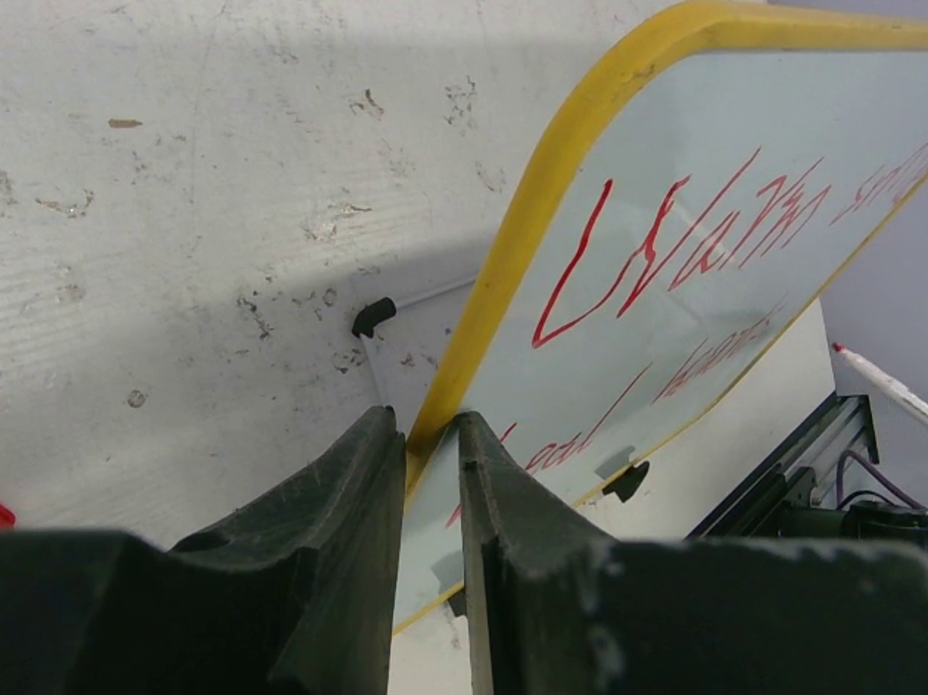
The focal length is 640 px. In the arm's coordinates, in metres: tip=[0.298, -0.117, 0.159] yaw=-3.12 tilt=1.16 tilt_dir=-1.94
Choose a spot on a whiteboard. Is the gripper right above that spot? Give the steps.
Whiteboard: pixel (693, 212)
Spot straight below the gripper: (192, 422)
Offset right in the picture: about 0.041 m
Offset up in the picture: about 0.048 m
Picture right, in the arm's axes = (cos(yaw), sin(yaw)) = (cos(-3.12), sin(-3.12)) = (-1.000, -0.022)
Picture up, in the arm's axes = (-sin(yaw), cos(yaw)) = (0.022, -1.000)
Move = offset right * picture right + offset up * picture up = 0.041 * (-1.000, -0.022) + 0.048 * (0.022, -1.000) = (-0.040, -0.049) m
Goal = tip + move = (0.298, -0.117) + (-0.040, -0.049) = (0.258, -0.166) m
Length of the move = sqrt((-0.040)^2 + (-0.049)^2) = 0.063 m
Lined up (within 0.02 m)? 0.063 >= 0.02, so no
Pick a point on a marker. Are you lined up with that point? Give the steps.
Marker: pixel (927, 414)
Spot straight below the gripper: (192, 422)
Offset right in the picture: about 0.323 m
Offset up in the picture: about 0.008 m
Picture right, in the arm's axes = (cos(yaw), sin(yaw)) = (cos(-3.12), sin(-3.12)) = (-1.000, -0.022)
Picture up, in the arm's axes = (-sin(yaw), cos(yaw)) = (0.022, -1.000)
Move = offset right * picture right + offset up * picture up = 0.323 * (-1.000, -0.022) + 0.008 * (0.022, -1.000) = (-0.323, -0.015) m
Goal = tip + move = (0.298, -0.117) + (-0.323, -0.015) = (-0.025, -0.132) m
Length of the move = sqrt((-0.323)^2 + (-0.015)^2) = 0.323 m
Lined up (within 0.02 m)? 0.323 >= 0.02, so no
